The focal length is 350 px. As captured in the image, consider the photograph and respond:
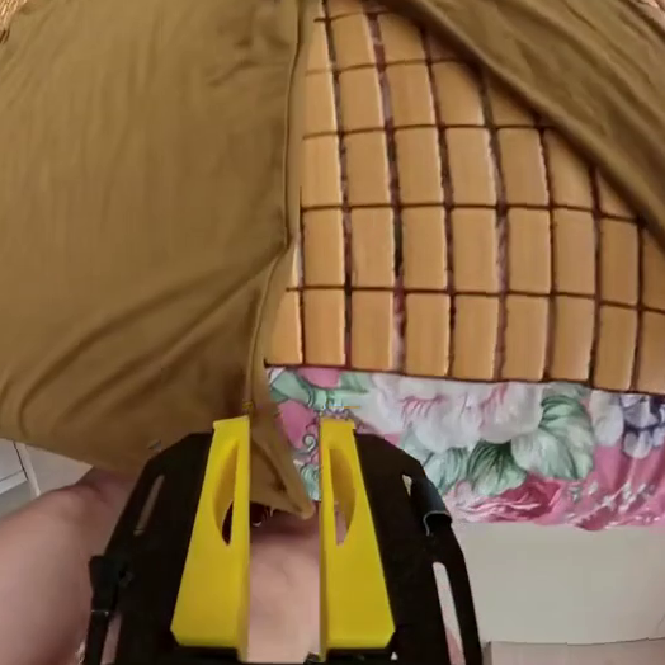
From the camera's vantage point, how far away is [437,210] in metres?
0.18

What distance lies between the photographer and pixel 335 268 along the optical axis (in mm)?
202

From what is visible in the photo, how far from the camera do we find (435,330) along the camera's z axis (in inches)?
7.46

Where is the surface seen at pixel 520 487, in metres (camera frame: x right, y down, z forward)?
(0.119, 0.087, 0.189)

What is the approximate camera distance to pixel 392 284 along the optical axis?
194 mm

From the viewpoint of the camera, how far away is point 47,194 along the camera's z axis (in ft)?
0.85

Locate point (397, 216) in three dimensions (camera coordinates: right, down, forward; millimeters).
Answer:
(36, -63, 190)

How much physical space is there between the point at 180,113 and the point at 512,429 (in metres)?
0.29

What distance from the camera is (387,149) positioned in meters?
0.19

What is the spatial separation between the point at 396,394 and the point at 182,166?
206mm

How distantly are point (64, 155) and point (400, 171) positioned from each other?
0.29 metres

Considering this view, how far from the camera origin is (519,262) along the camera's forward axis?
0.573 ft

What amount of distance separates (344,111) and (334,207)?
5.9cm

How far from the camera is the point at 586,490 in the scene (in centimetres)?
17.6

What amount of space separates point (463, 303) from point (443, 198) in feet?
0.18

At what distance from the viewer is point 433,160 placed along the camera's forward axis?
182mm

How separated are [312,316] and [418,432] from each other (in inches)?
3.57

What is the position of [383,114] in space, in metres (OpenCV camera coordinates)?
(0.031, -0.123, 0.186)
